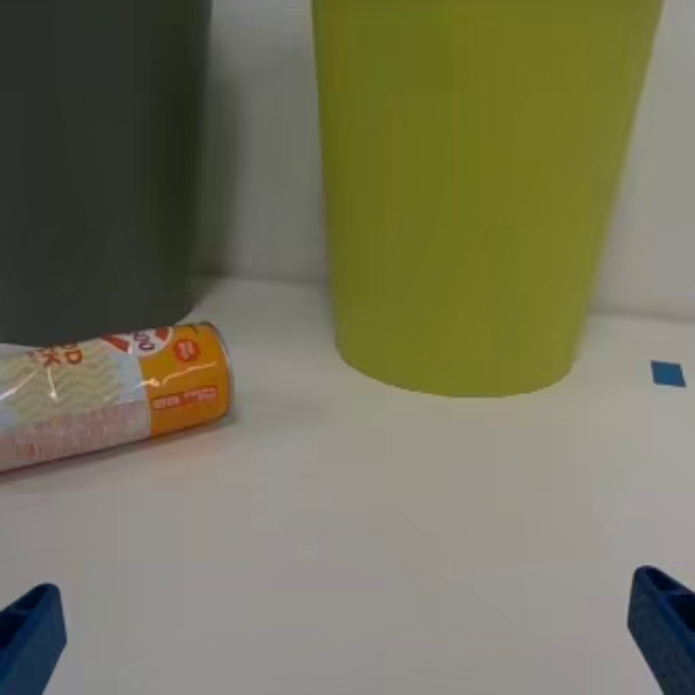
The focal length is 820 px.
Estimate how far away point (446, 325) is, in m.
0.462
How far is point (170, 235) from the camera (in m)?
0.540
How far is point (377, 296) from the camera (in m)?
0.475
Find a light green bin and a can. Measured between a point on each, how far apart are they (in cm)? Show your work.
Light green bin: pixel (472, 158), depth ~ 41.5 cm
Can: pixel (68, 398), depth ~ 37.7 cm
Difference across the image ~ 22.6 cm
Depth difference = 41.5 - 37.7 = 3.8 cm
Distance = sqrt(difference across the image**2 + depth difference**2) = sqrt(22.6**2 + 3.8**2) = 22.9 cm
